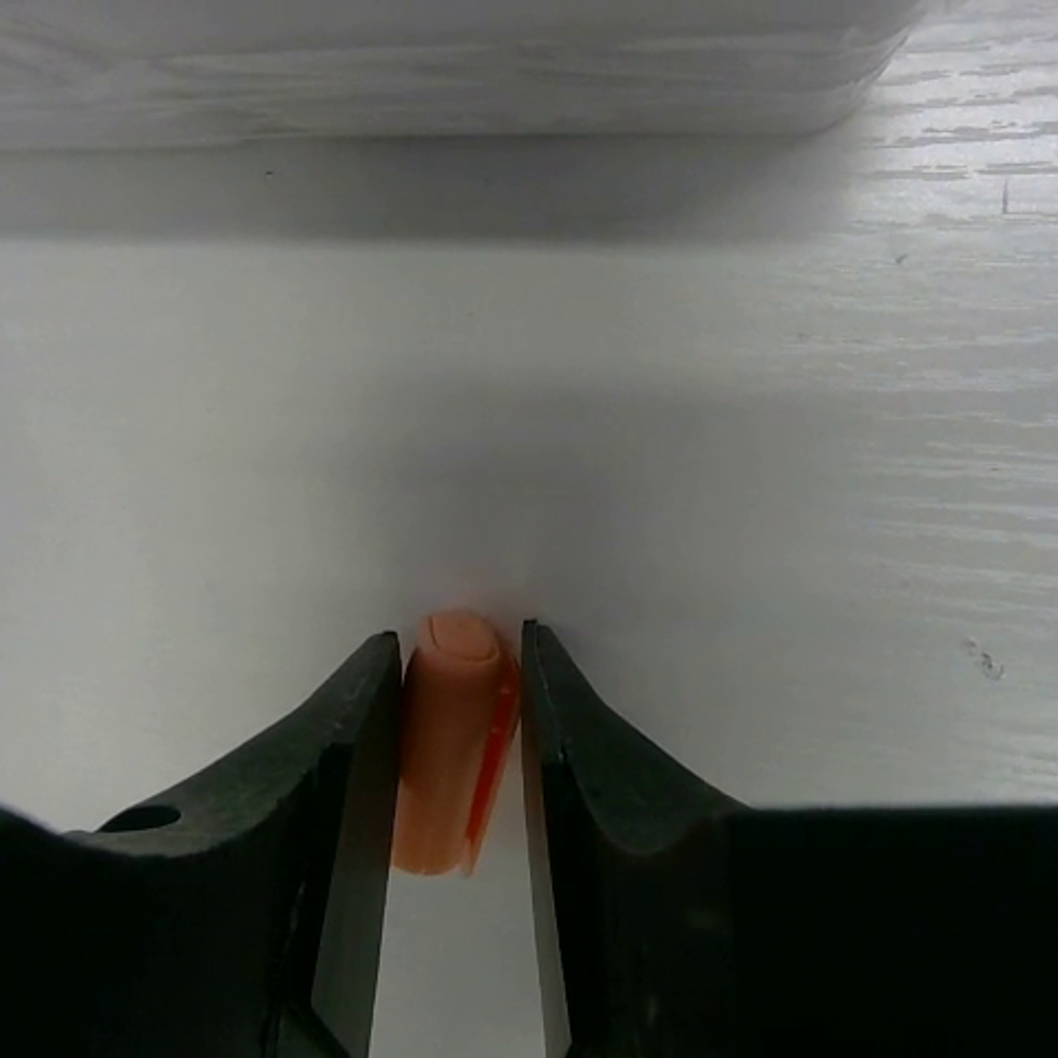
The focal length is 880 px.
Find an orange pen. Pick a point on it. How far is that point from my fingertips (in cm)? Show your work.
Where the fingertips would meet: at (462, 649), depth ≈ 14.9 cm
Orange pen: at (460, 679), depth ≈ 13.8 cm
Ahead = object depth - fingertip depth = 13.8 - 14.9 = -1.1 cm
Right of the fingertips ≈ 0.0 cm
Down from the fingertips ≈ 0.3 cm
Distance = √(ahead² + right² + down²) = √((-1.1)² + 0.0² + 0.3²) = 1.1 cm
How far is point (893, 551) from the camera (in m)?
0.13
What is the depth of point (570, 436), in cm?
14.4
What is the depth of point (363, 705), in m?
0.11
